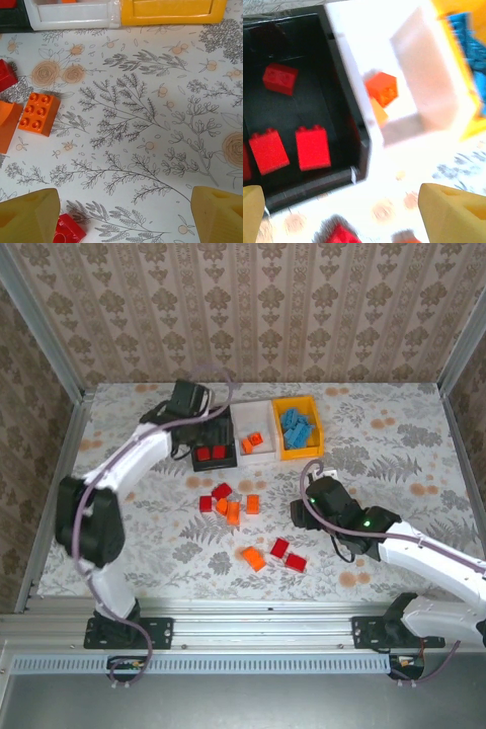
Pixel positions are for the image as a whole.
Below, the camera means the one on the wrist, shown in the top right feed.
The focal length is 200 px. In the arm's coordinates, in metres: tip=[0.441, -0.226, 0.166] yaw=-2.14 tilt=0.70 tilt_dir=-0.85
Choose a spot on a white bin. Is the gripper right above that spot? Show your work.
White bin: pixel (438, 63)
Going straight down, the gripper lands at: (316, 179)
Gap right in the image ≈ 0.131 m
Gap up in the image ≈ 0.120 m
Image right, in the arm's axes = (cos(yaw), sin(yaw)) = (cos(-2.14), sin(-2.14)) = (-0.539, -0.842)
Image up, in the arm's axes = (-sin(yaw), cos(yaw)) = (0.842, -0.539)
Move = gap right * image right + gap up * image up = 0.131 * (-0.539, -0.842) + 0.120 * (0.842, -0.539) = (0.030, -0.175) m
Goal = tip + move = (0.441, -0.226) + (0.030, -0.175) = (0.471, -0.401) m
Length of the move = sqrt(0.030^2 + (-0.175)^2) = 0.178 m
Lined up (within 0.02 m)? 0.178 >= 0.02, so no
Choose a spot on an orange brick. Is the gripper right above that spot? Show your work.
Orange brick: pixel (382, 88)
Going straight down, the gripper lands at: (316, 179)
Gap right in the image ≈ 0.079 m
Gap up in the image ≈ 0.103 m
Image right, in the arm's axes = (cos(yaw), sin(yaw)) = (cos(-2.14), sin(-2.14)) = (-0.539, -0.842)
Image up, in the arm's axes = (-sin(yaw), cos(yaw)) = (0.842, -0.539)
Move = gap right * image right + gap up * image up = 0.079 * (-0.539, -0.842) + 0.103 * (0.842, -0.539) = (0.044, -0.122) m
Goal = tip + move = (0.441, -0.226) + (0.044, -0.122) = (0.485, -0.348) m
Length of the move = sqrt(0.044^2 + (-0.122)^2) = 0.130 m
Lined up (within 0.02 m)? 0.130 >= 0.02, so no
